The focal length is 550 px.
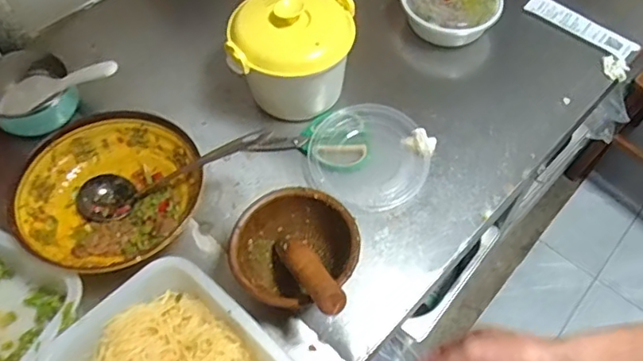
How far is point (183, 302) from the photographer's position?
66.5 centimetres

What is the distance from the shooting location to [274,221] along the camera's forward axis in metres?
0.703

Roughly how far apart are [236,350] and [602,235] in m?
1.330

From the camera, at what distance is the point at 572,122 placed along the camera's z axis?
850 mm

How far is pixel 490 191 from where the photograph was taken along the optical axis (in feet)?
2.548

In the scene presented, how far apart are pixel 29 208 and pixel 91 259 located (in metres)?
0.109

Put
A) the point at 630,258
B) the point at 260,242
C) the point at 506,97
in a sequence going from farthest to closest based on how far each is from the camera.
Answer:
the point at 630,258
the point at 506,97
the point at 260,242

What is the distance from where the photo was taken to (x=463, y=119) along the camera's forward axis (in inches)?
33.17

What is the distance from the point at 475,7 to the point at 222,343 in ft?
2.196

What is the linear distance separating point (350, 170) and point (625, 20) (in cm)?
86.5

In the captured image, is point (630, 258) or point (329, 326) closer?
point (329, 326)

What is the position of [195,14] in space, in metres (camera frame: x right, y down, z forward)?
(-0.235, -0.311, 1.063)

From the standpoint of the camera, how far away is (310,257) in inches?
24.06

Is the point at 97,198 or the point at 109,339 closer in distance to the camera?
the point at 109,339

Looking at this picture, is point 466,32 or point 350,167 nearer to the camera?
point 350,167

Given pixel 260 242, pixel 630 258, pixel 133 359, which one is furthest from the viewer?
pixel 630 258

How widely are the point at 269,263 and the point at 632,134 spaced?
1586mm

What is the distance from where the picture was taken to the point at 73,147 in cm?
75.8

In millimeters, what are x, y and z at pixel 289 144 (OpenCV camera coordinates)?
(-46, -54, 819)

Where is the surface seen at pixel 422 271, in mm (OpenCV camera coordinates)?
(132, 120, 705)

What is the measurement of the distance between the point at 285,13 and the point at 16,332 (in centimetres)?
52.7

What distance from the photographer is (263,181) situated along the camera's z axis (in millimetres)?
795

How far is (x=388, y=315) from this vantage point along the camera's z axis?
669 millimetres
